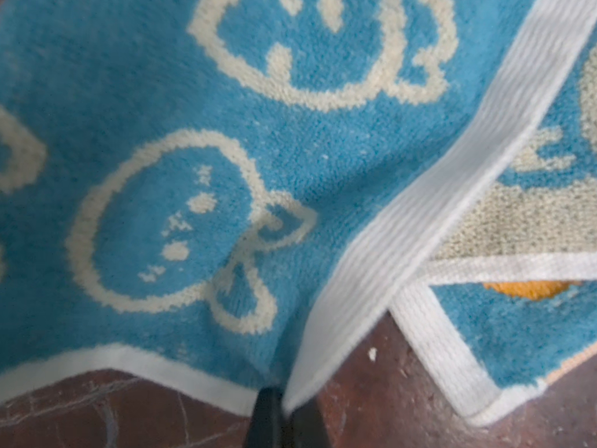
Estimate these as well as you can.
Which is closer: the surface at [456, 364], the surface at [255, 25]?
The surface at [255, 25]
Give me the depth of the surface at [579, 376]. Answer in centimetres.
11.6 centimeters
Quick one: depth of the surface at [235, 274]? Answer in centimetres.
10.9 centimeters
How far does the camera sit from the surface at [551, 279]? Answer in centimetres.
10.1 centimeters
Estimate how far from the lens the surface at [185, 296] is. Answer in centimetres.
11.3 centimeters
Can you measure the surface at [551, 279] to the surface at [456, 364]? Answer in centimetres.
3.5 centimeters
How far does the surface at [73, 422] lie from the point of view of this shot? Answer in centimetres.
13.2 centimeters
